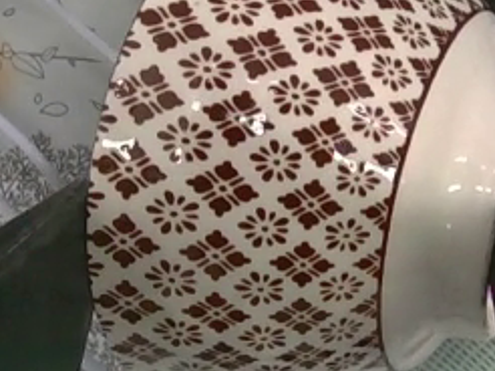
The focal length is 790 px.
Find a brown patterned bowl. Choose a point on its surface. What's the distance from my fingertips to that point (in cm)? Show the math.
Where the fingertips would meet: at (295, 199), depth ≈ 14.9 cm
Brown patterned bowl: at (322, 117), depth ≈ 12.6 cm
Ahead = object depth − fingertip depth = 12.6 − 14.9 = -2.3 cm
Right of the fingertips ≈ 0.5 cm
Down from the fingertips ≈ -1.6 cm
Straight-line distance = √(ahead² + right² + down²) = √((-2.3)² + 0.5² + (-1.6)²) = 2.8 cm
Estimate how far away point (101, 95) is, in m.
0.263
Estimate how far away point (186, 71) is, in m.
0.129
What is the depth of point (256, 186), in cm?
12.4
